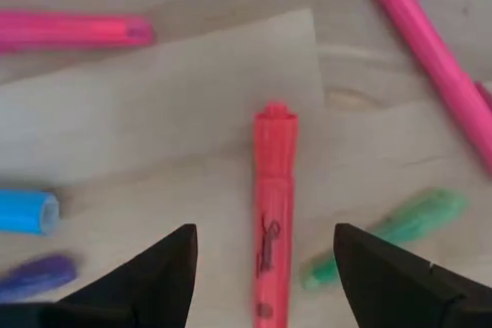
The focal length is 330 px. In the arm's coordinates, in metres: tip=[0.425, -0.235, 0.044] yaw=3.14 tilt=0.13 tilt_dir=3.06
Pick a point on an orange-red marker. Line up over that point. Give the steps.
Orange-red marker: at (273, 226)
Where the gripper would land: (252, 199)
Error right in the picture ≈ 0.009 m
Error up in the picture ≈ -0.011 m
Picture right, in the arm's axes = (cos(yaw), sin(yaw)) = (cos(3.14), sin(3.14)) = (-1.000, 0.002)
Picture up, in the arm's axes = (-sin(yaw), cos(yaw)) = (-0.002, -1.000)
Move = error right · picture right + error up · picture up = 0.009 · (-1.000, 0.002) + (-0.011) · (-0.002, -1.000) = (-0.009, 0.011) m
Goal = tip + move = (0.425, -0.235) + (-0.009, 0.011) = (0.416, -0.224) m
Distance to move = √((-0.009)² + 0.011²) = 0.014 m
Lined up before moving (within 0.02 m)? 0.014 < 0.02, so yes
